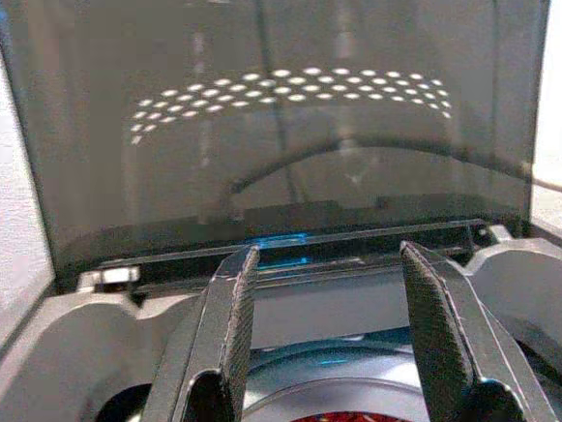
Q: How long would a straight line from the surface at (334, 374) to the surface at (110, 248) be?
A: roughly 24.3 centimeters
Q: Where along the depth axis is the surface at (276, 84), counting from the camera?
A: 31.2 centimeters.
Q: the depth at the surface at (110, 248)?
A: Around 33.2 centimeters.
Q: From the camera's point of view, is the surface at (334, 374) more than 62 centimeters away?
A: No
